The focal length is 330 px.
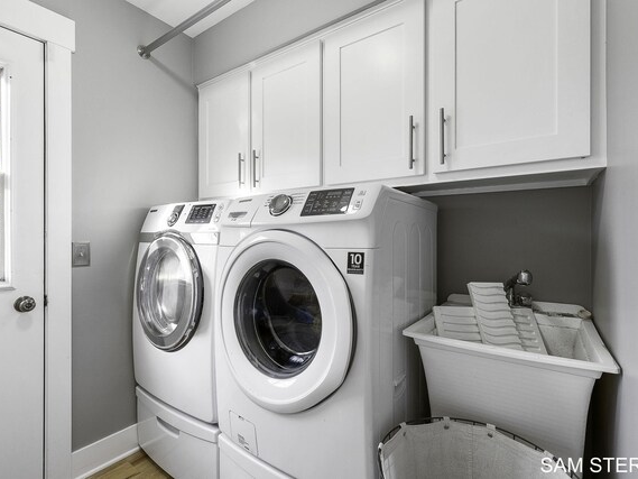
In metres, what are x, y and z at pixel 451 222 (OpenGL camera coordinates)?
(0.66, 0.08, -1.65)

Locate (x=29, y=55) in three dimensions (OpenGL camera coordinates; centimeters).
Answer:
(-137, 87, -148)

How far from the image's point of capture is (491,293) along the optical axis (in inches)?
51.9

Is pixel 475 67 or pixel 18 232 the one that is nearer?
pixel 475 67

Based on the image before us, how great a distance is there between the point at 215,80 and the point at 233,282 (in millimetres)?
1468

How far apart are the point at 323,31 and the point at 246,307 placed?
1.37 meters

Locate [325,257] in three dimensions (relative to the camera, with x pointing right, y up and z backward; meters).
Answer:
(0.02, -0.06, -1.08)

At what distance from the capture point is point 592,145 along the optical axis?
103cm

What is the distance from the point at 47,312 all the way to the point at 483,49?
220 cm

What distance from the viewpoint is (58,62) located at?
5.15 feet

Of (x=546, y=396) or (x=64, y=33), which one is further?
(x=64, y=33)

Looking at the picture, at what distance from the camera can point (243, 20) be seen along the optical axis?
196 centimetres

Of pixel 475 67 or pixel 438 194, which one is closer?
pixel 475 67

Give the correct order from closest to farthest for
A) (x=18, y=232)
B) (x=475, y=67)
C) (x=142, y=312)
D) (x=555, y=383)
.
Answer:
(x=555, y=383) < (x=475, y=67) < (x=18, y=232) < (x=142, y=312)

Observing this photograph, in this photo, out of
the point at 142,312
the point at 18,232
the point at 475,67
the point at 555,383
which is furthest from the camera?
the point at 142,312

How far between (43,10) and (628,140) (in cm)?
234

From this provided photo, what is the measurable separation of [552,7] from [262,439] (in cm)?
179

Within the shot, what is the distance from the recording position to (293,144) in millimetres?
1702

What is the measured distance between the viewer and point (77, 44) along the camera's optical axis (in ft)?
5.43

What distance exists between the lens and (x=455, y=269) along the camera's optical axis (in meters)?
1.64

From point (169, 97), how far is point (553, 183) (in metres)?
2.17

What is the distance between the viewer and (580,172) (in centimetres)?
113

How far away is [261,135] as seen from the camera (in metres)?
1.82
